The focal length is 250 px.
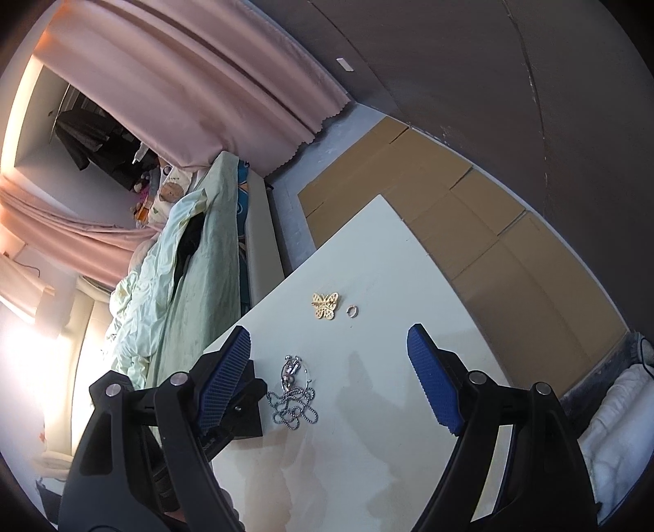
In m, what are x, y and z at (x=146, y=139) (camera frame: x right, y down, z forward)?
(-1.078, -0.730, 1.069)

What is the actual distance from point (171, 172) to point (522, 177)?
198.9cm

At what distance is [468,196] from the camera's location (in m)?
0.689

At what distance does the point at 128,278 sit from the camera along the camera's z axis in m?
1.218

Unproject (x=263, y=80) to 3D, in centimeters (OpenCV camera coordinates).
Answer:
(-37.4, -105.5, 114.2)

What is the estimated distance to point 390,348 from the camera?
0.704ft

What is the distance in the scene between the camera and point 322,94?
1.306m

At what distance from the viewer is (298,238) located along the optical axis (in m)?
1.212

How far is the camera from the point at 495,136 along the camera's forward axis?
1.562ft

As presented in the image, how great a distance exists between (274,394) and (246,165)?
1.498 m

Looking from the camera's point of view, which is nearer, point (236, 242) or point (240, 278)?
point (240, 278)

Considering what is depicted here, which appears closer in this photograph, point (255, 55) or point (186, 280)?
point (186, 280)

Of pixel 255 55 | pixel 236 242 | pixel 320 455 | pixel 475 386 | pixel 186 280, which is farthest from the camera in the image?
pixel 255 55

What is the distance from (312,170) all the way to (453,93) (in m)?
1.029

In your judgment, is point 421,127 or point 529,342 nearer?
point 529,342

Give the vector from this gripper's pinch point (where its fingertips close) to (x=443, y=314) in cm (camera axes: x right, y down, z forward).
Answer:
(9.6, 0.6, 6.4)

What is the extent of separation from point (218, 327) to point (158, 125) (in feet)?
4.439

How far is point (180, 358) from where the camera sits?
0.531 metres

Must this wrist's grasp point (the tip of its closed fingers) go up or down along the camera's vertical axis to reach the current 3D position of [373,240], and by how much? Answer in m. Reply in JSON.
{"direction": "up", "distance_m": 0.062}

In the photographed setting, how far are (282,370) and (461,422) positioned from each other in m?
0.267

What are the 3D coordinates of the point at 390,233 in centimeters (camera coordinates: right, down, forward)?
(6.9, -3.2, 26.8)

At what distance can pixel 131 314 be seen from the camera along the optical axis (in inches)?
41.27

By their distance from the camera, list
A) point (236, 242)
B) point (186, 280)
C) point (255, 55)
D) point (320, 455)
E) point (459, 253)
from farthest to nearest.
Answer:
point (255, 55) > point (236, 242) > point (186, 280) > point (459, 253) > point (320, 455)

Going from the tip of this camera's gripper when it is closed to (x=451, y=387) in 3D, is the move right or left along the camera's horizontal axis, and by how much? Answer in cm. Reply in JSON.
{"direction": "right", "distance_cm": 4.0}

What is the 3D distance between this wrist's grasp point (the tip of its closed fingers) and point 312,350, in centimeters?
16.1

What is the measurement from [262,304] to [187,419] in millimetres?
326

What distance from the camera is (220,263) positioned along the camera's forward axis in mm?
708
